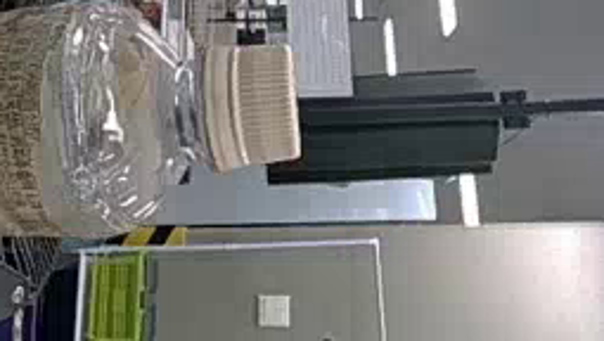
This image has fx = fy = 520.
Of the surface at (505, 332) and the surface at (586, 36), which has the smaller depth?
The surface at (505, 332)
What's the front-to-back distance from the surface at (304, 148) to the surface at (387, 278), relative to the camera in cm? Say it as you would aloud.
Sixty-five centimetres
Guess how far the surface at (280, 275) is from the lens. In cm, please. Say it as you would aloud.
Two hundred twenty-three centimetres
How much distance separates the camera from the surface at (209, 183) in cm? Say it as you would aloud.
Two hundred twenty-seven centimetres
